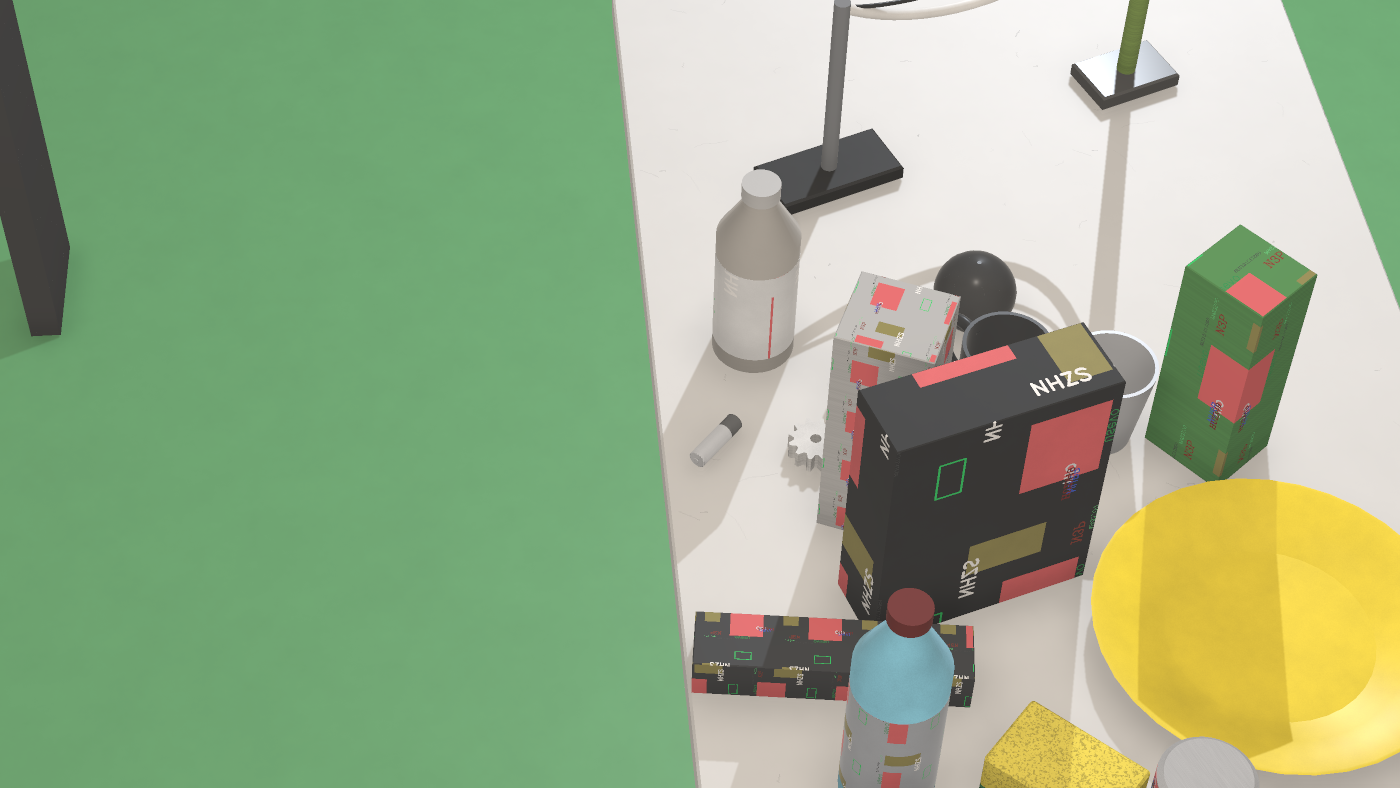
Taking 9.4 ft as the threshold, is the box at pixel [1229, 354] beyond it from the camera? Write 1 for yes and 0 for no. 0
How far apart are the bottle at pixel [756, 278] and the box at pixel [1229, 354] in real space, point to point? I need it in feet. No need to be exact. Reply in plain English. It's about 1 ft.
Between pixel [74, 634] and pixel [1127, 226], which is nearer the lens? Reply in plain English. I'd say pixel [1127, 226].
camera to the gear at pixel [807, 444] distance pls
I need it in feet. No need to be exact. Reply in plain English. Close to 6 ft.
